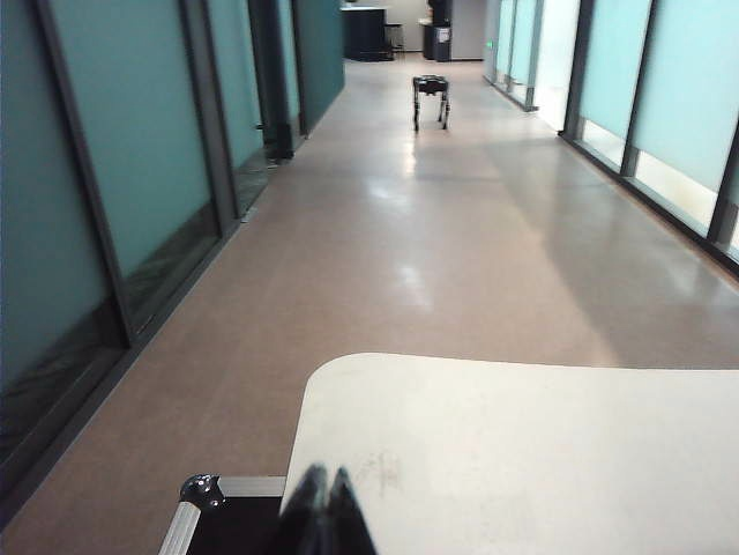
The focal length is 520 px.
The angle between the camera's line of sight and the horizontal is 25 degrees.
